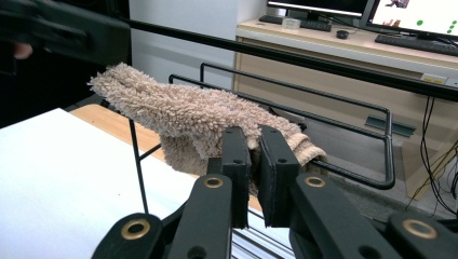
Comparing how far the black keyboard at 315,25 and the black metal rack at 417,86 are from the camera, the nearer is the black metal rack.
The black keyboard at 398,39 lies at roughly 120.2 centimeters from the camera.
